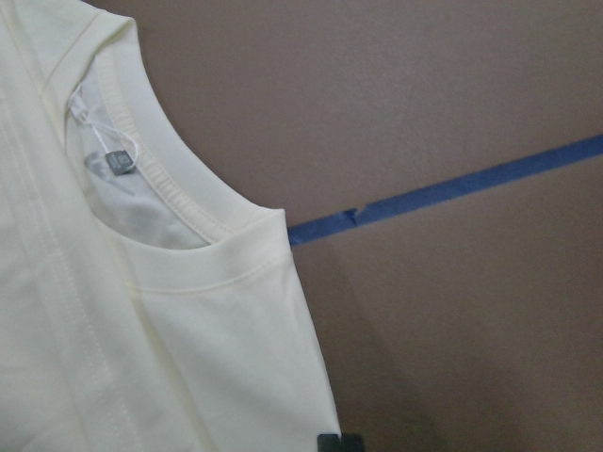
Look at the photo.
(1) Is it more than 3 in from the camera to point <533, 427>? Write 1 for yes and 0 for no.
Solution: 1
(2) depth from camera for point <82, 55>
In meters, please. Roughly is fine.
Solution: ~0.26 m.
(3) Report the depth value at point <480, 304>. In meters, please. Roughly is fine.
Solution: ~0.19 m.
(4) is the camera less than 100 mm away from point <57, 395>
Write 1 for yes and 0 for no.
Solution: 0
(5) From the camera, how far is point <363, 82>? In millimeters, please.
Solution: ~237 mm.
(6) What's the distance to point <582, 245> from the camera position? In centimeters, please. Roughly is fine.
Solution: ~19 cm.
